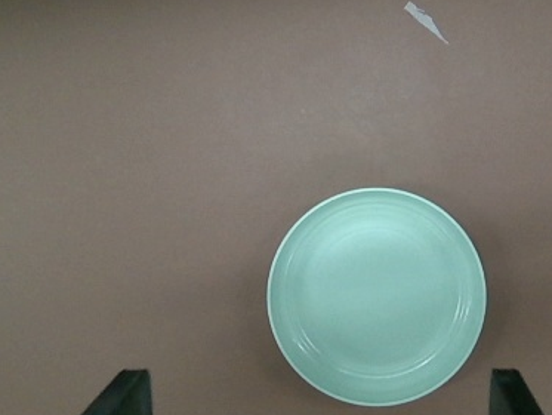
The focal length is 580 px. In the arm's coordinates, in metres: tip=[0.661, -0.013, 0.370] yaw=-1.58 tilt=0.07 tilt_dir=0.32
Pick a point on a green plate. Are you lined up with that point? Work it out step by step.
Green plate: pixel (375, 280)
Spot straight below the gripper: (357, 221)
Error right in the picture ≈ 0.016 m
Error up in the picture ≈ -0.057 m
Picture right, in the arm's axes = (cos(yaw), sin(yaw)) = (cos(-1.58), sin(-1.58)) = (-0.009, -1.000)
Picture up, in the arm's axes = (-sin(yaw), cos(yaw)) = (1.000, -0.009)
Move = error right × picture right + error up × picture up = 0.016 × (-0.009, -1.000) + (-0.057) × (1.000, -0.009) = (-0.057, -0.015) m
Goal = tip + move = (0.661, -0.013) + (-0.057, -0.015) = (0.604, -0.028) m
Distance to move = √((-0.057)² + (-0.015)²) = 0.059 m
Lined up (within 0.02 m)? 0.059 ≥ 0.02, so no
